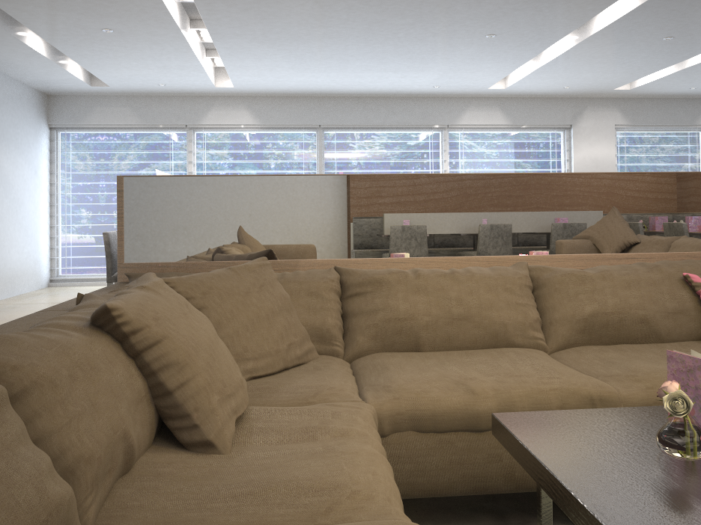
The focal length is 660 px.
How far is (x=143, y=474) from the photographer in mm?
1193

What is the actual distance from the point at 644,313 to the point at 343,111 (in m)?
7.09

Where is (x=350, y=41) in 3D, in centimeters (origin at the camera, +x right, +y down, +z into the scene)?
(0, -207, 606)

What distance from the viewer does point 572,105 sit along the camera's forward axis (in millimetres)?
9125

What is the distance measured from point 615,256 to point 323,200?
3.85 ft

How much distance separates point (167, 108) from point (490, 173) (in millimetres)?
7032

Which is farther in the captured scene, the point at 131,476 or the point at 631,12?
the point at 631,12

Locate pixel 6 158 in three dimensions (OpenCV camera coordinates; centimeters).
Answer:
(-383, -117, 736)

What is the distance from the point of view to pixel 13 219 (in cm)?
759

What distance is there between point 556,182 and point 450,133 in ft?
22.3

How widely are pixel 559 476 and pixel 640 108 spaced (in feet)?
30.5

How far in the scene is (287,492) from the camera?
1108 millimetres

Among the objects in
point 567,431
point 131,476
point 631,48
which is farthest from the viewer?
point 631,48

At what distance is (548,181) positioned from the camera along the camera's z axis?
2560mm

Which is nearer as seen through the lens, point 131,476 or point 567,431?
point 131,476

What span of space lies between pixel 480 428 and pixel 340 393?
1.20 ft

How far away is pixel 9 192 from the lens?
7.47 meters

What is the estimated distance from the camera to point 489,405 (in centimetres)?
172

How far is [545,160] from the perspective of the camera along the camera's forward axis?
9320 millimetres

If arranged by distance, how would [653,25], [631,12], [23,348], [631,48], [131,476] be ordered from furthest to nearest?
1. [631,48]
2. [653,25]
3. [631,12]
4. [131,476]
5. [23,348]

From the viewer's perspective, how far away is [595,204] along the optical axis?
2.58 metres

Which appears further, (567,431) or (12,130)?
(12,130)

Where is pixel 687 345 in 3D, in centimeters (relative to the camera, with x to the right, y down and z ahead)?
(112, 27, 222)
